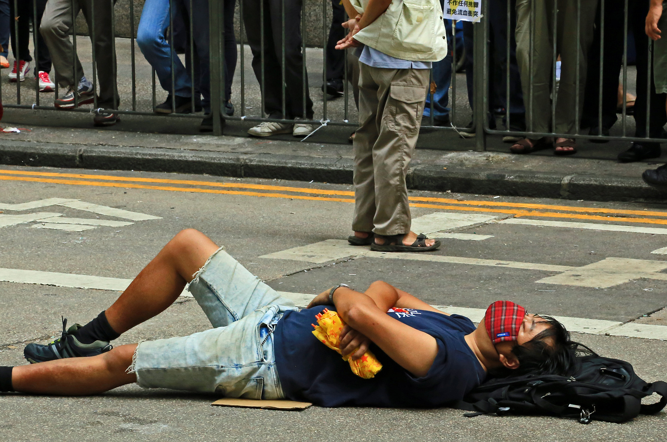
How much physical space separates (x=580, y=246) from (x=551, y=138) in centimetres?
479

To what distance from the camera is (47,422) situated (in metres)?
8.87

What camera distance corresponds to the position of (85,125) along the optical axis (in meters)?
22.0

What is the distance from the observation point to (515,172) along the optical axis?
703 inches

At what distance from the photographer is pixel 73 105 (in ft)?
72.4

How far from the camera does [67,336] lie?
9955 millimetres

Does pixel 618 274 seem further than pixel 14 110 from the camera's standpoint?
No

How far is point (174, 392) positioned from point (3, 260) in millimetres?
4270

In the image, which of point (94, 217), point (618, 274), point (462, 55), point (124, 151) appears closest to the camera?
point (618, 274)

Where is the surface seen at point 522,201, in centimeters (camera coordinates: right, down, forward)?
(120, -12, 1734)

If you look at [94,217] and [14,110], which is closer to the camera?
[94,217]

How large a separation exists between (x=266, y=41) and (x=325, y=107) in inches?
27.3

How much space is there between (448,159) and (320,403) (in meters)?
9.77

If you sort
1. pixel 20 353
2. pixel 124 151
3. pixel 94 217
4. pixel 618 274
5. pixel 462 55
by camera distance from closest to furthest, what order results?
pixel 20 353
pixel 618 274
pixel 94 217
pixel 124 151
pixel 462 55

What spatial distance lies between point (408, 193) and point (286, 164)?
107 centimetres

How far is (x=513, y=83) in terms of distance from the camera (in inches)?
770

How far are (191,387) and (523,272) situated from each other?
166 inches

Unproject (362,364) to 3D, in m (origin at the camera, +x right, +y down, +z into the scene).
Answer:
(0.09, 0.46, 8.86)

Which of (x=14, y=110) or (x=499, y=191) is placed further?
(x=14, y=110)

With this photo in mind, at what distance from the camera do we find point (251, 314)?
9.24 meters

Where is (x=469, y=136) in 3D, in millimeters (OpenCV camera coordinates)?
(983, -606, 19678)

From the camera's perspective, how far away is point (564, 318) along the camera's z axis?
11475 mm

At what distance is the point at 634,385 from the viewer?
8.96 metres
